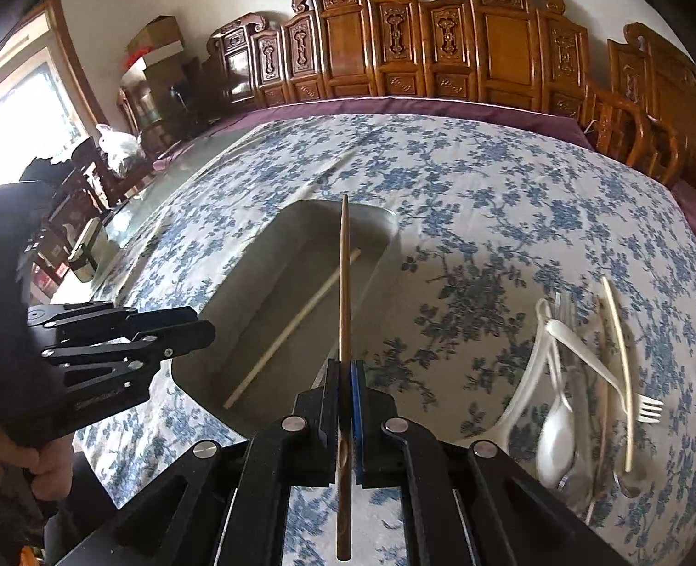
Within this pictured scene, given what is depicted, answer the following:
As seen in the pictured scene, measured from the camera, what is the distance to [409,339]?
0.724 feet

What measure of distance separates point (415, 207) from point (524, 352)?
0.670 feet

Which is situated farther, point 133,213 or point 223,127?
point 223,127

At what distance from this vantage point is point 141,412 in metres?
0.215

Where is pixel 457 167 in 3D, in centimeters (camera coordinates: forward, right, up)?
(36.6, 15.9, 16.9)

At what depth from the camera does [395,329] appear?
228mm

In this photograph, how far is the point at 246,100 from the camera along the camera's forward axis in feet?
4.474

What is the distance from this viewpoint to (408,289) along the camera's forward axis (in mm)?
251

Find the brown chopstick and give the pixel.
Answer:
(344, 283)

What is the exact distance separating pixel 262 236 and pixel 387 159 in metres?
0.258

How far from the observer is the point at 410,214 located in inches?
12.43

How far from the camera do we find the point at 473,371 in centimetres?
19.2

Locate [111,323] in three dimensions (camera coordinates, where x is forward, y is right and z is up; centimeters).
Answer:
(13.5, -15.4, -2.4)

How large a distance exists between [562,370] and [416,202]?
0.245 metres

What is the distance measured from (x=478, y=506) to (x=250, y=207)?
42.7 cm

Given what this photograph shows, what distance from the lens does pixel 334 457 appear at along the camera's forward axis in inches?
2.67

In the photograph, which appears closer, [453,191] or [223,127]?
[453,191]
